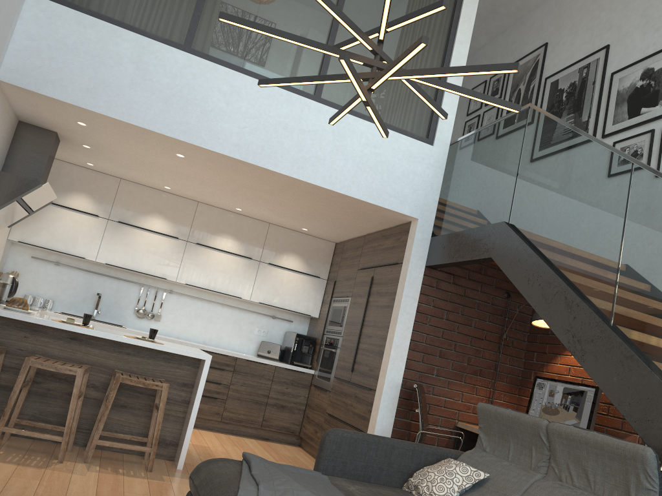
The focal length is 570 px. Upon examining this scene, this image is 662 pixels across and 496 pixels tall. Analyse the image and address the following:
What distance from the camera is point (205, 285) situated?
6468 millimetres

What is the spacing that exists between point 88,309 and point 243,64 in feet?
10.9

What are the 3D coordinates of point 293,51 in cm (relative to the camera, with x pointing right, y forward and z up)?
(-32, 490, 168)

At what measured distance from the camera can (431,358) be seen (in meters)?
5.03

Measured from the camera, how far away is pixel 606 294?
3.15 meters

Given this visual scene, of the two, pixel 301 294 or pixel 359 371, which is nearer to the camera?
pixel 359 371

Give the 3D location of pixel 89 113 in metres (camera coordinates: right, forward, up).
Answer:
(-1.83, 4.34, 1.02)

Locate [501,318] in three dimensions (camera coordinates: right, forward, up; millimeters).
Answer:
(1587, 5320, -657)

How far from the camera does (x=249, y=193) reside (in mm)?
5610

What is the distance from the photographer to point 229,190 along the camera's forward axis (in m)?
5.69

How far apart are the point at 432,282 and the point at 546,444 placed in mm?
2210

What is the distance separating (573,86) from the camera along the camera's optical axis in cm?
576

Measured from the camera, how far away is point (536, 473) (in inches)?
119

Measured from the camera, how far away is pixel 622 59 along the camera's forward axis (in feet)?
17.2

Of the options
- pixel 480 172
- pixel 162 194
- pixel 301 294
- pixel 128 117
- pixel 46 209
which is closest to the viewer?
pixel 128 117

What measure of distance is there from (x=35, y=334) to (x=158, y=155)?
179cm

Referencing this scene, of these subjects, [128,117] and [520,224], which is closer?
[520,224]

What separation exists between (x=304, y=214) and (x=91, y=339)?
8.08 ft

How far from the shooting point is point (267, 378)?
6339mm

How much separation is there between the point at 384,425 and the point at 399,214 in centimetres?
182

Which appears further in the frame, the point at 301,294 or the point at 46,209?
the point at 301,294

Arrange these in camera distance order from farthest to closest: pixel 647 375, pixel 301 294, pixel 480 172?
pixel 301 294, pixel 480 172, pixel 647 375

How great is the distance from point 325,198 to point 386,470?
2527mm
